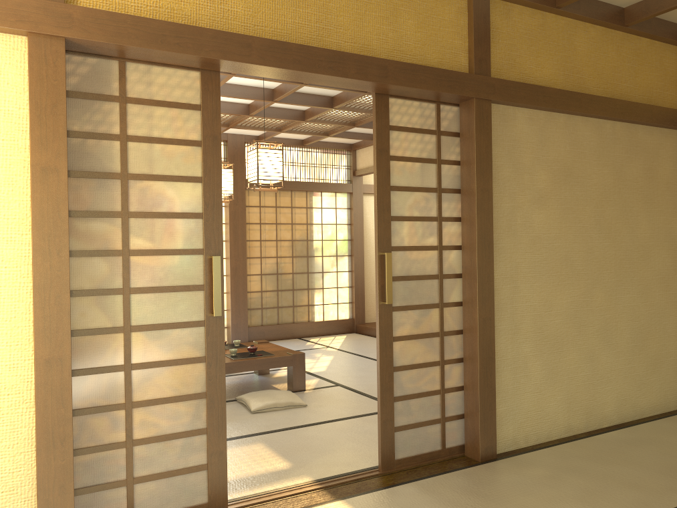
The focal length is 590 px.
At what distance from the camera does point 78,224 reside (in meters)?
2.70

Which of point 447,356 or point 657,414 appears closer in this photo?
point 447,356

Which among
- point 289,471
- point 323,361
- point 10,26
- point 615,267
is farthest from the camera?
point 323,361

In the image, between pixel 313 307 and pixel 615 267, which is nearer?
pixel 615 267

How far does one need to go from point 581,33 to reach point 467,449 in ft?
9.71

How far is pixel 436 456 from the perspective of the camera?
3685 millimetres

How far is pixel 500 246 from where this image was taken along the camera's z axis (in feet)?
12.4

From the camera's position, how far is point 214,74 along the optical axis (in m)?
3.00

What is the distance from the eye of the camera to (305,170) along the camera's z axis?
9076 mm

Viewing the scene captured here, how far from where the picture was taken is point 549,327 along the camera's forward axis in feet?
13.1

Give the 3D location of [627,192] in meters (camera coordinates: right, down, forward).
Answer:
(2.15, -0.46, 4.42)

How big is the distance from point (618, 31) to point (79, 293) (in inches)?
161

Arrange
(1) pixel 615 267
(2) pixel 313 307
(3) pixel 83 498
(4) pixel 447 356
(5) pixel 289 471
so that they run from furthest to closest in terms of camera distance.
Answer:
(2) pixel 313 307 > (1) pixel 615 267 > (4) pixel 447 356 > (5) pixel 289 471 > (3) pixel 83 498

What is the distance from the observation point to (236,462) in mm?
3666

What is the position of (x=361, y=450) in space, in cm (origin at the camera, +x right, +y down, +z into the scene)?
(15, 128, 385)

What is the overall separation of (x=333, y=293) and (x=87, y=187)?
674 cm

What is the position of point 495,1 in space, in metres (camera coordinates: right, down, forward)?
(1.00, -1.61, 3.78)

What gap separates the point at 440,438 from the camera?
3714 mm

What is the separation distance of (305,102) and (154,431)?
4435 millimetres

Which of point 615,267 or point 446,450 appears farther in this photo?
point 615,267

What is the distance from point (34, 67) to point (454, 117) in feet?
7.86

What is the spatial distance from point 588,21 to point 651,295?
2.09 meters

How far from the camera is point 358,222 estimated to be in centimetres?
943
